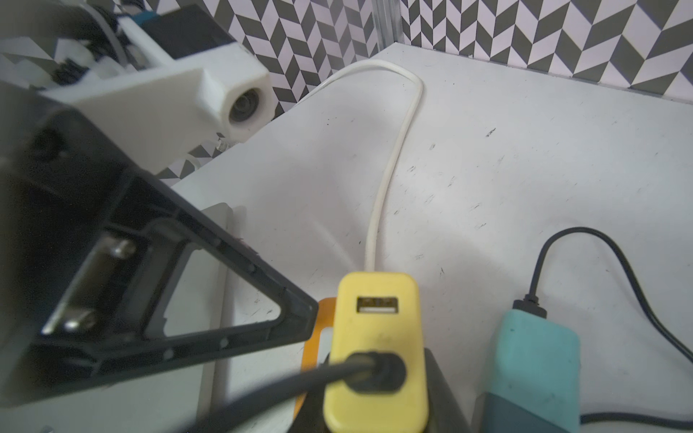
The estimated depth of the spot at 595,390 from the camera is 11 cm.
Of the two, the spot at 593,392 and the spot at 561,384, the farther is the spot at 593,392.
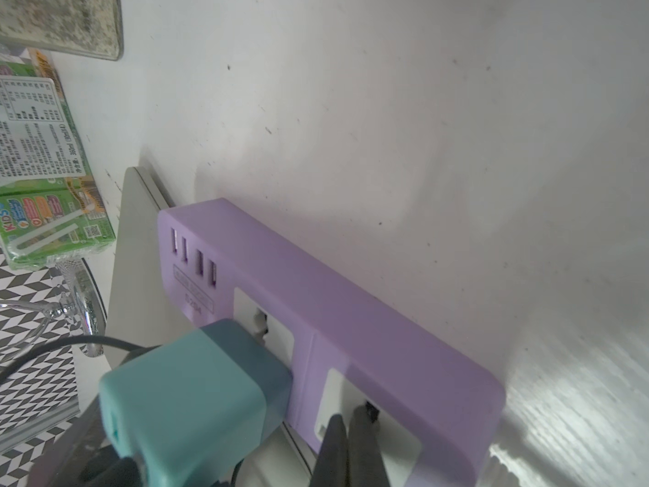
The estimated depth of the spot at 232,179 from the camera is 15 cm.
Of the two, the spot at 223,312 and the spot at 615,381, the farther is the spot at 223,312.
